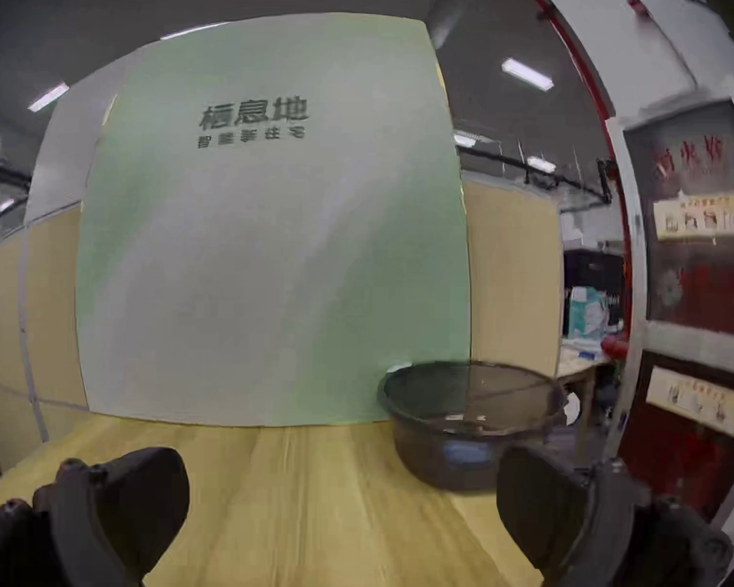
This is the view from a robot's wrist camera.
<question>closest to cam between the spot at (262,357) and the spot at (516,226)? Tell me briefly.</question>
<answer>The nearer one is the spot at (262,357).</answer>
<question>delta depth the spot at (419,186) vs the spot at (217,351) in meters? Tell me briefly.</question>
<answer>My estimate is 0.098 m.</answer>
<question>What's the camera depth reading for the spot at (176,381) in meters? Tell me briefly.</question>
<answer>0.552 m from the camera.</answer>
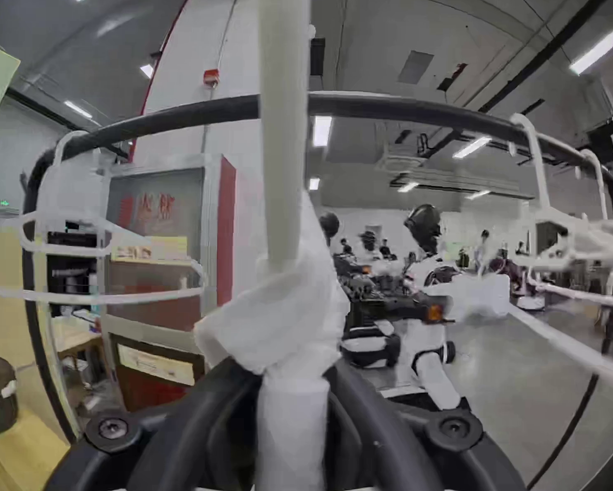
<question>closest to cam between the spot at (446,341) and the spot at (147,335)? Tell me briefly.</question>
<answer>The nearer one is the spot at (147,335).</answer>
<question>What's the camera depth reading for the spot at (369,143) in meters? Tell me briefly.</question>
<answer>5.690 m from the camera.</answer>
